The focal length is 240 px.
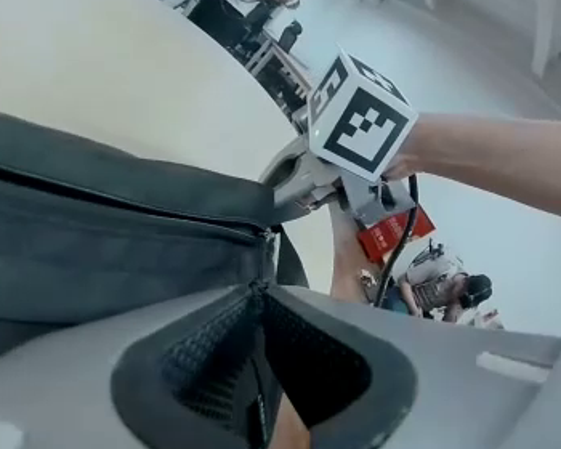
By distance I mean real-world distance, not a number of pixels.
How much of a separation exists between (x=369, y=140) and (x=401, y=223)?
279.8 cm

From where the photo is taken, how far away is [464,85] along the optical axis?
7.598 feet

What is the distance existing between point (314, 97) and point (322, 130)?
0.184 feet

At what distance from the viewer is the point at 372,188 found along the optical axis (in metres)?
0.220

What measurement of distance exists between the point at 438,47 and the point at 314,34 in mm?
2430

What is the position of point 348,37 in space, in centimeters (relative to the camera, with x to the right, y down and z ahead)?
(127.9, -318.8, 337.7)

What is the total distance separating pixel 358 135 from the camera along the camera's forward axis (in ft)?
0.564

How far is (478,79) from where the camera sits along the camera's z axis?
218.4 cm

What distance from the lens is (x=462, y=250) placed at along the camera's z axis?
2421 mm

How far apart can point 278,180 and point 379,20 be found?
15.040 ft

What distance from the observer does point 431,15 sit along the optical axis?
2374mm

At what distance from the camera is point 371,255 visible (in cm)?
285.6

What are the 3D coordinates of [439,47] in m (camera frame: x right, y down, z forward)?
(2.276, -2.283, 2.448)

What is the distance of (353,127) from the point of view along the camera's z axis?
0.551 ft

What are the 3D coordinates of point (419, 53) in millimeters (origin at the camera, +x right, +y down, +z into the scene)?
(2048, -2300, 2656)

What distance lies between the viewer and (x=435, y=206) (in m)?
2.633
